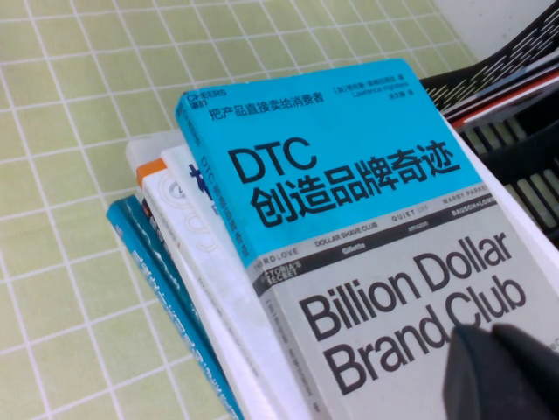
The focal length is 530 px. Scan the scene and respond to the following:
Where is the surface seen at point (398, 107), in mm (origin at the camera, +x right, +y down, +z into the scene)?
(86, -74, 362)

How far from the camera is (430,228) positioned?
0.320 metres

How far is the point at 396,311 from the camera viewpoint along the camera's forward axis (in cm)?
28.5

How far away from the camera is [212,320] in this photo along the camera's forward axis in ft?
0.934

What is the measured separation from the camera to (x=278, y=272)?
27.2 cm

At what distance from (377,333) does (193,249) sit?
0.108m

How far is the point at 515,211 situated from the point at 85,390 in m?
0.310

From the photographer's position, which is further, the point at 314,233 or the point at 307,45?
the point at 307,45

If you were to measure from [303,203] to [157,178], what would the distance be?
8.5 centimetres

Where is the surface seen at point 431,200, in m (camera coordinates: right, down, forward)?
(0.099, -0.010, 0.331)

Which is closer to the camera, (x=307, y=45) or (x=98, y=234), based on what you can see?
(x=98, y=234)

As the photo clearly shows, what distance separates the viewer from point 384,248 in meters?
0.301

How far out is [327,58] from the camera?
54.6cm

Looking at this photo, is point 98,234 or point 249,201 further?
point 98,234

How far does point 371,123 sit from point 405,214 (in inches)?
2.66

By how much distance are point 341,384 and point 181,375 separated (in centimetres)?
14.6

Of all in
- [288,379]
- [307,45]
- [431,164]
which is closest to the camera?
[288,379]

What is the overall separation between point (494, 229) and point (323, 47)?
29.6 centimetres

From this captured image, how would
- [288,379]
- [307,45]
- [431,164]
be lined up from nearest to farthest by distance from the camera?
[288,379], [431,164], [307,45]

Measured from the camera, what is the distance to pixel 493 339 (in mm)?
103

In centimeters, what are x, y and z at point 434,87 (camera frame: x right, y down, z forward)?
(13.8, -11.0, 45.4)

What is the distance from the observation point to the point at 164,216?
0.979 ft

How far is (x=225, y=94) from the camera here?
318 mm
